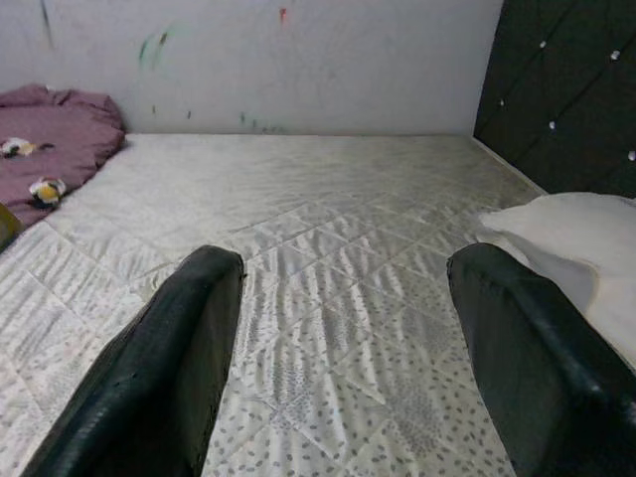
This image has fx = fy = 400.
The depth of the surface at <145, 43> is 49.1 in.
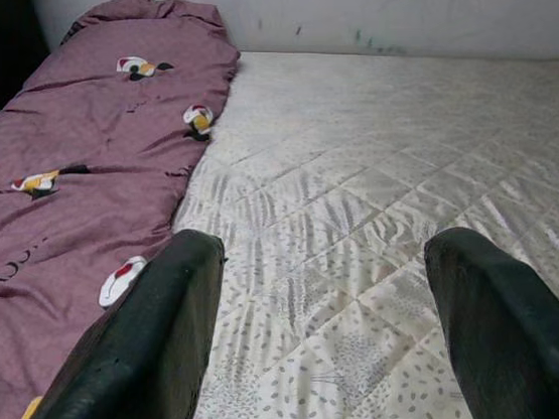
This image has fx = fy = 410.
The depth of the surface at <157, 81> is 38.9 in.
